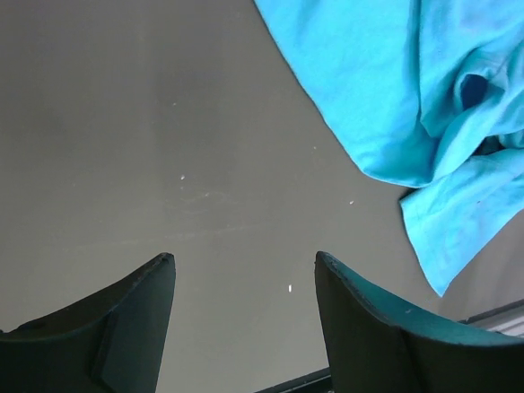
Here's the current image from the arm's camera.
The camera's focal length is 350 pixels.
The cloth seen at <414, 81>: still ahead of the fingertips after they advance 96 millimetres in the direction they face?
Yes.
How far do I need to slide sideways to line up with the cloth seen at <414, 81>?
Right 13.0 centimetres.
